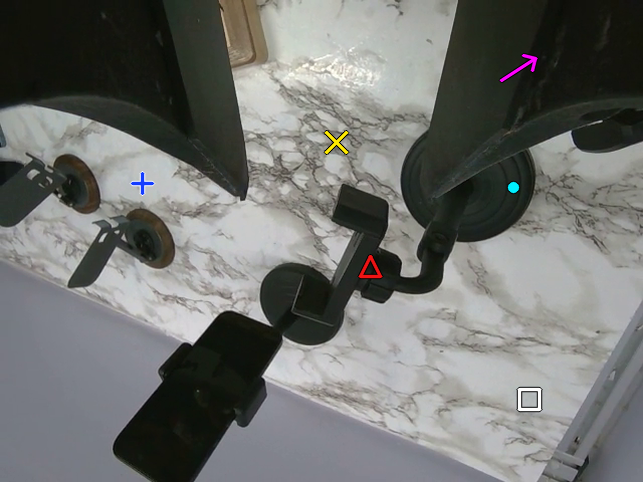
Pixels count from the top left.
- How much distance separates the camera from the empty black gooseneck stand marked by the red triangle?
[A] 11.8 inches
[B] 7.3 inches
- [B]
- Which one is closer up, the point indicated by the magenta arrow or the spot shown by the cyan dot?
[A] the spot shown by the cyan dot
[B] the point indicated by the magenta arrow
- [B]
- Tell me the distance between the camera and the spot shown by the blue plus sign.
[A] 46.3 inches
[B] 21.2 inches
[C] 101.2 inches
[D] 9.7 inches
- [B]
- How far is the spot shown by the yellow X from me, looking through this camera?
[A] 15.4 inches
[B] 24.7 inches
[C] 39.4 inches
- [A]
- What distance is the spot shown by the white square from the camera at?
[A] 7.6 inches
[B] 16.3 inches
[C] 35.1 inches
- [B]
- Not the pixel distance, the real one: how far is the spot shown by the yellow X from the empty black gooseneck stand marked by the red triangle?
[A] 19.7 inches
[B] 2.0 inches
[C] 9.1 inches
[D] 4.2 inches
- [C]
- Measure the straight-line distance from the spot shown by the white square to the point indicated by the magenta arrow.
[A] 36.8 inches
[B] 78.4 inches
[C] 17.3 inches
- [C]
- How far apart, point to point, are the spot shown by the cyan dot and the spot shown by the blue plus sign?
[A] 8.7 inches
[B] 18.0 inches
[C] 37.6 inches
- [B]
